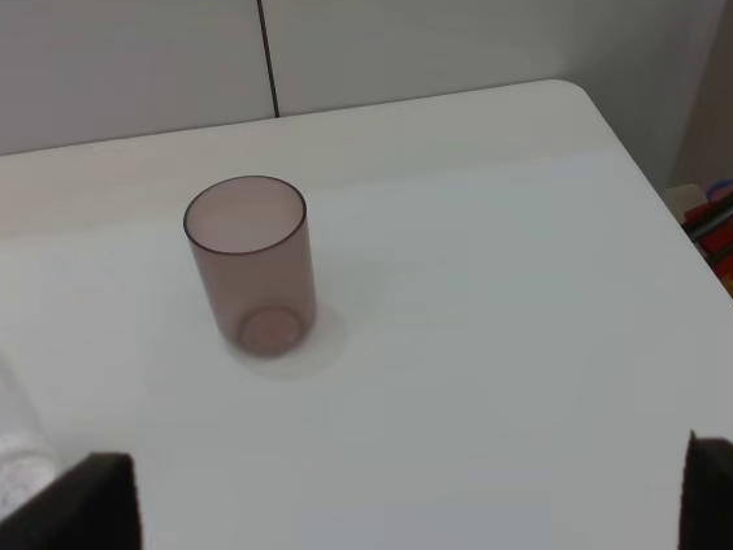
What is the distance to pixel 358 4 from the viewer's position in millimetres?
637

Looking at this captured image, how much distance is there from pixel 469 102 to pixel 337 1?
0.146 m

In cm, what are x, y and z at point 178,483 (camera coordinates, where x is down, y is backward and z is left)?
(11.2, -43.2, 10.1)

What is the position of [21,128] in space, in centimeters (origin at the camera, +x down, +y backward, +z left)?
(-11.8, -65.3, 27.7)

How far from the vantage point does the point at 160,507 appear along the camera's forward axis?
0.422 metres

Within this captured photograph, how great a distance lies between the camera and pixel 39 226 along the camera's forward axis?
0.590 meters

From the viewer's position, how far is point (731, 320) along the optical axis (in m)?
0.497

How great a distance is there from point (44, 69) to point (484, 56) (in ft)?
1.176

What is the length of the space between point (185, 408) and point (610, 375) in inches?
9.90

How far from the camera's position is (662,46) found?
723 mm

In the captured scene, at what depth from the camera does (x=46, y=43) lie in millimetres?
610

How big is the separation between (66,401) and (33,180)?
233mm

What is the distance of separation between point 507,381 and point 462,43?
13.27 inches

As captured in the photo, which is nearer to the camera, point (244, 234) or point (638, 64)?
point (244, 234)

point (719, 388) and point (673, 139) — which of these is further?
point (673, 139)

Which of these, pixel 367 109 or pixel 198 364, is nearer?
pixel 198 364

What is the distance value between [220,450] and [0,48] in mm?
365

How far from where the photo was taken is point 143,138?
0.673m

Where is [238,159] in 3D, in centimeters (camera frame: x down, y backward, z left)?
(-9.3, -64.4, 10.3)

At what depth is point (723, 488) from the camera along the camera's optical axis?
0.102m

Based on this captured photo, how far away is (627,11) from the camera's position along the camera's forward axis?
689mm
